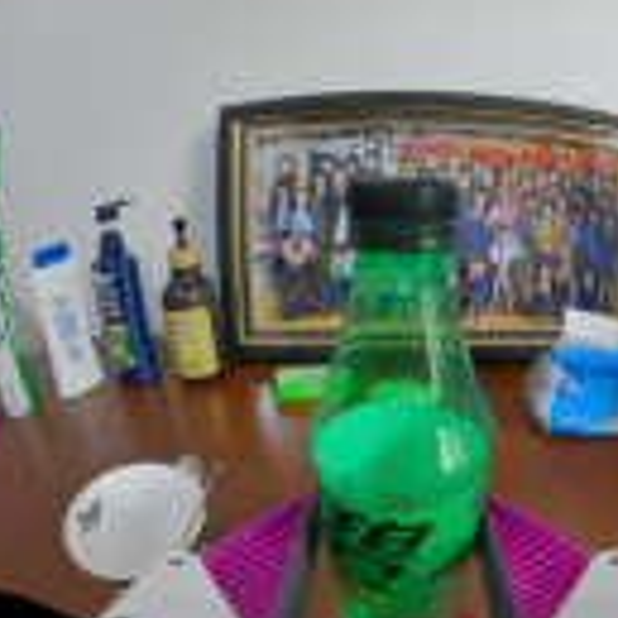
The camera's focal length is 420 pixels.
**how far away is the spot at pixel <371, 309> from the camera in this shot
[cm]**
11.4 centimetres

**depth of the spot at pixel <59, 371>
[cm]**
50.9 centimetres

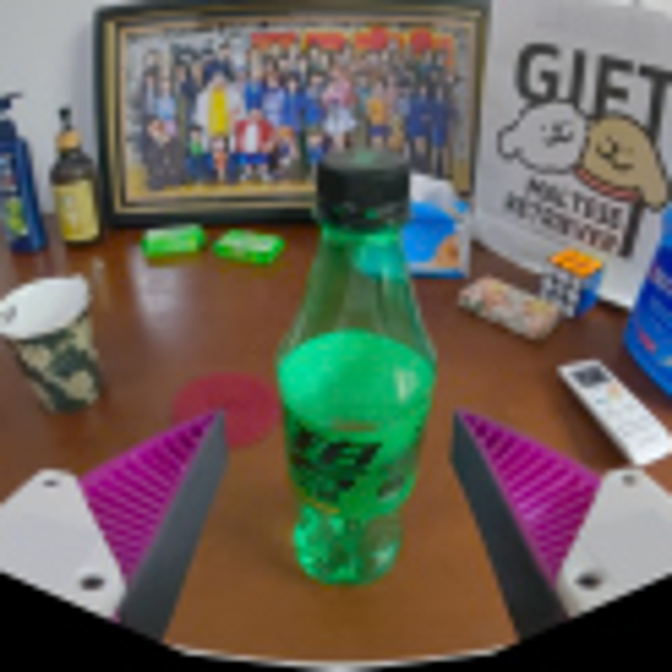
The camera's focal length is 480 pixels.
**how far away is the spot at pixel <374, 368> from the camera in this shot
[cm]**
16.9 centimetres

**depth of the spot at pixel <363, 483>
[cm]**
19.4 centimetres

